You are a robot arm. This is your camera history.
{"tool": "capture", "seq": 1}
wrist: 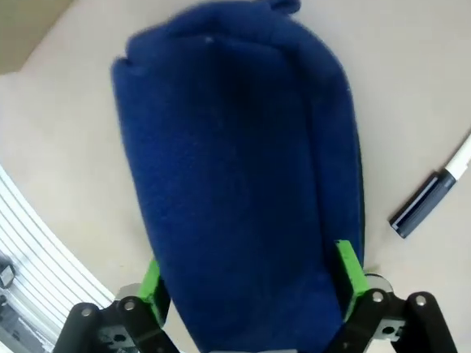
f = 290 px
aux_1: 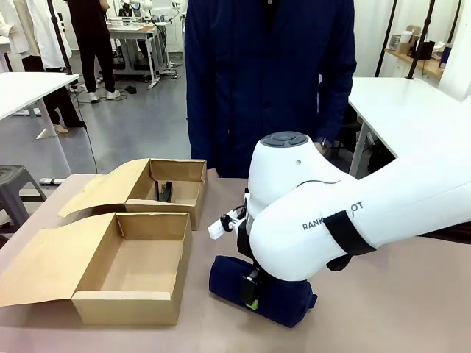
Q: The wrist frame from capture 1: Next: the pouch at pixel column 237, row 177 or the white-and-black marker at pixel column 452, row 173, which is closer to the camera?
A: pouch
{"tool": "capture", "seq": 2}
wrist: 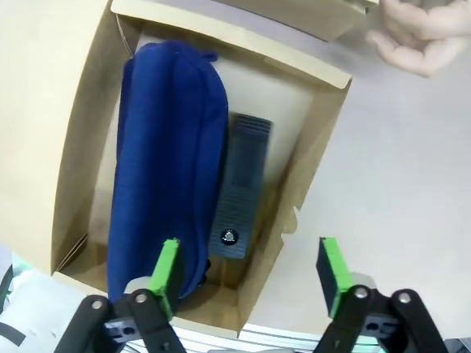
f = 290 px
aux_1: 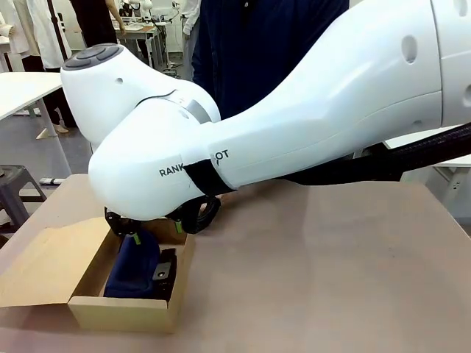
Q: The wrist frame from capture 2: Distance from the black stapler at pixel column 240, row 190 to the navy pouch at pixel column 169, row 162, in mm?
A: 67
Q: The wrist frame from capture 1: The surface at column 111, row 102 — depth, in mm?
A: 148
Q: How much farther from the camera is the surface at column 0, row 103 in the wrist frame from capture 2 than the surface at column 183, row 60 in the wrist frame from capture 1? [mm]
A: 105
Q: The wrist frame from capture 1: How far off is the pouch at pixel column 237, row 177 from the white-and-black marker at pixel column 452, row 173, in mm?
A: 140
